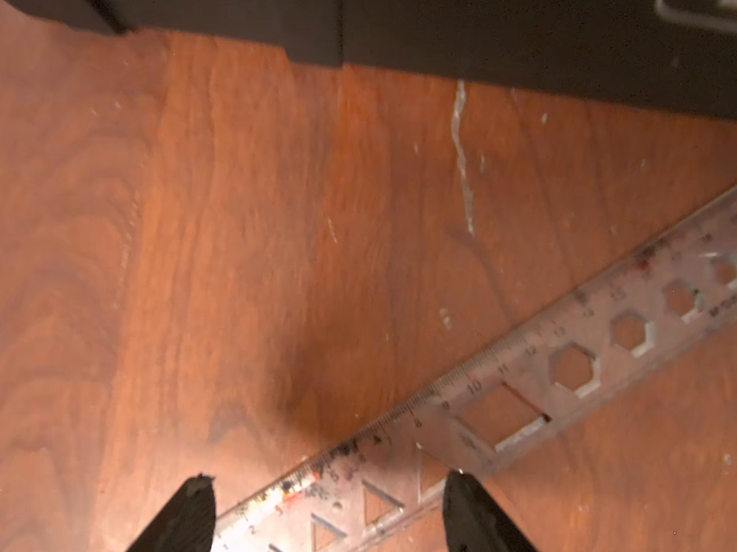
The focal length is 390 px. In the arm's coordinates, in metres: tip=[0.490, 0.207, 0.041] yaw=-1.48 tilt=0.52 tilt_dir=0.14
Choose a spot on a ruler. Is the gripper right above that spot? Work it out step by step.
Ruler: at (682, 287)
Where the gripper would land: (340, 460)
Error right in the image ≈ 0.103 m
Error up in the image ≈ 0.051 m
Image right, in the arm's axes = (cos(yaw), sin(yaw)) = (cos(-1.48), sin(-1.48)) = (0.091, -0.996)
Image up, in the arm's axes = (-sin(yaw), cos(yaw)) = (0.996, 0.091)
Move = error right × image right + error up × image up = 0.103 × (0.091, -0.996) + 0.051 × (0.996, 0.091) = (0.060, -0.098) m
Target = tip + move = (0.490, 0.207) + (0.060, -0.098) = (0.550, 0.109) m
Length of the move = √(0.060² + (-0.098)²) = 0.115 m
Lined up (within 0.02 m)? 0.115 ≥ 0.02, so no
